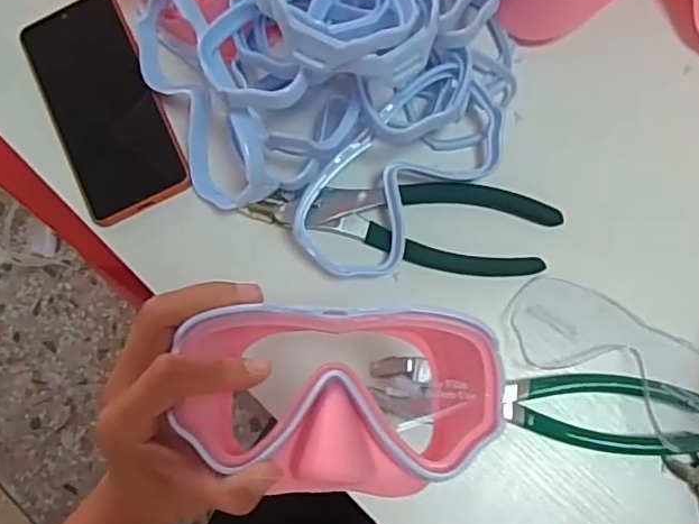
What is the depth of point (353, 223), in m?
0.399
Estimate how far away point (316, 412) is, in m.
0.271
